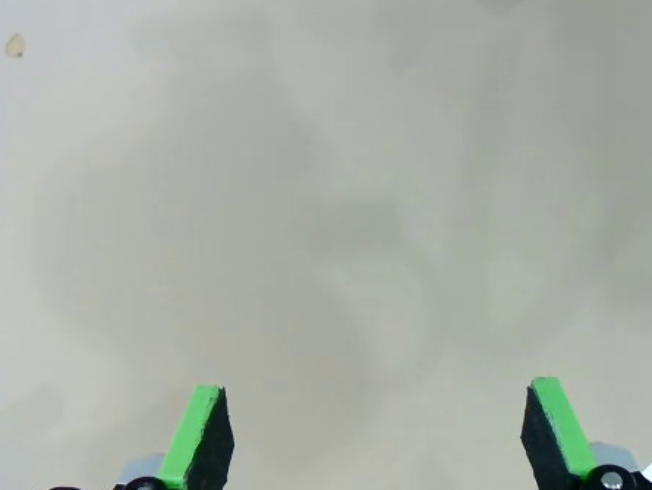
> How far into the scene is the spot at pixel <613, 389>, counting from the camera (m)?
The spot at pixel <613, 389> sits about 0.289 metres away.
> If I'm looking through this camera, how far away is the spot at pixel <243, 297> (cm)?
The spot at pixel <243, 297> sits about 29.7 centimetres away.
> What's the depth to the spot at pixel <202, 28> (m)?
Around 0.297 metres.
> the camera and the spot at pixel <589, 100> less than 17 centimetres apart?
No
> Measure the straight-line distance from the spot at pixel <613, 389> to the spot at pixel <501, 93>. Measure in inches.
They're about 7.7 inches apart.
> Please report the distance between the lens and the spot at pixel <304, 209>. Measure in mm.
295 millimetres, roughly.
